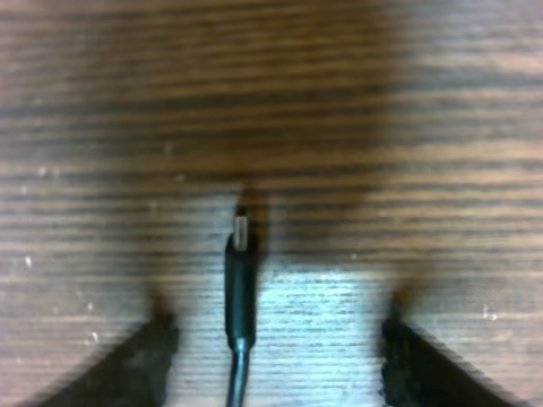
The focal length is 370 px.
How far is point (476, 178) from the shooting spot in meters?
0.077

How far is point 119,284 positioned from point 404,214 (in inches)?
2.80

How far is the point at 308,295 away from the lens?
0.092 m

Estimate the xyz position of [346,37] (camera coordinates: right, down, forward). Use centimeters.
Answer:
(1.3, -3.0, 6.5)

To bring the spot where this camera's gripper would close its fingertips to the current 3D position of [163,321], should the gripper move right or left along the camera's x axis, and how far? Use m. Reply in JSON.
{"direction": "left", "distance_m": 0.028}

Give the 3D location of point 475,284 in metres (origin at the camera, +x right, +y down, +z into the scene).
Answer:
(0.051, 0.020, 0.090)

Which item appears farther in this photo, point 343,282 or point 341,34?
point 343,282

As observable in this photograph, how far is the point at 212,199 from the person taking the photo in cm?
8.1

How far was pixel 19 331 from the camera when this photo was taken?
4.02 inches

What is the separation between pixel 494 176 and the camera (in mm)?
76

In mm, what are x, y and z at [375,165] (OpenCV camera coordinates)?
(22, -8, 76)

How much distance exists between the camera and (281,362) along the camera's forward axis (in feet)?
0.337

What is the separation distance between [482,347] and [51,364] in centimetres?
12.2

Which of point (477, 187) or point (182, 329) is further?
point (182, 329)

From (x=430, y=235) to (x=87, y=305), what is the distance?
3.45 inches

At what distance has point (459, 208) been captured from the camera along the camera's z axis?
0.262ft

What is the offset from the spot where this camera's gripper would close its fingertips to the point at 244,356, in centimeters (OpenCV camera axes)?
(-1.0, 0.4, -0.2)

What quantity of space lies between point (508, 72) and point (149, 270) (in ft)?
0.289

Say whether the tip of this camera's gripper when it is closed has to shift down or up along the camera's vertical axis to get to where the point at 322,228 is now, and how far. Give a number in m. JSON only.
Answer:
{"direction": "up", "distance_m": 0.029}

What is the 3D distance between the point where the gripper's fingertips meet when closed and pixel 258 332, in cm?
0.7

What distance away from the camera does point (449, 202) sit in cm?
7.9

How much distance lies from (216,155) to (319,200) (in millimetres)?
24

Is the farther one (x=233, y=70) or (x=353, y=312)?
(x=353, y=312)

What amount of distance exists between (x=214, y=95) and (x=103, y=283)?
5.6 centimetres

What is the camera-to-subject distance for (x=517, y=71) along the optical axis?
6.7cm
